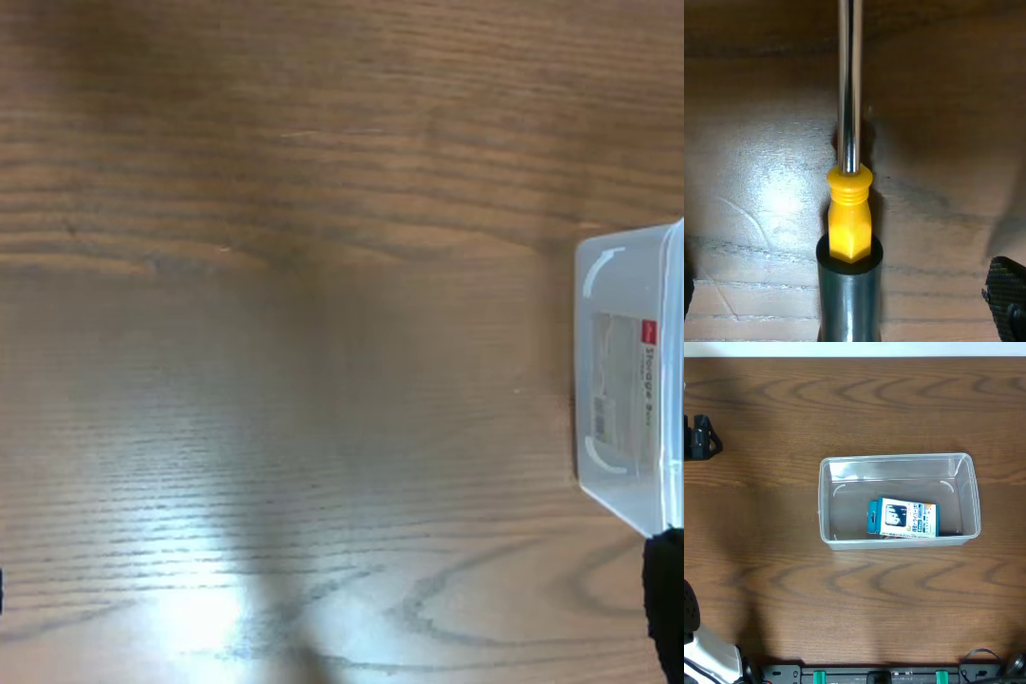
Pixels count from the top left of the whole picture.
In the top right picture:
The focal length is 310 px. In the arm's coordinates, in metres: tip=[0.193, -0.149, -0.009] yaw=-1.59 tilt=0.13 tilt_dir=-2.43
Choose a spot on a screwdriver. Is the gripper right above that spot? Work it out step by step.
Screwdriver: at (848, 214)
Spot straight below the gripper: (835, 282)
Error right in the image ≈ 0.002 m
Error up in the image ≈ 0.032 m
Image right, in the arm's axes = (cos(yaw), sin(yaw)) = (cos(-1.59), sin(-1.59)) = (-0.019, -1.000)
Image up, in the arm's axes = (-sin(yaw), cos(yaw)) = (1.000, -0.019)
Move = error right × image right + error up × image up = 0.002 × (-0.019, -1.000) + 0.032 × (1.000, -0.019) = (0.032, -0.003) m
New position = tip + move = (0.193, -0.149) + (0.032, -0.003) = (0.225, -0.152) m
Length of the move = √(0.032² + (-0.003)²) = 0.032 m
Lined up (within 0.02 m)? 0.032 ≥ 0.02, so no
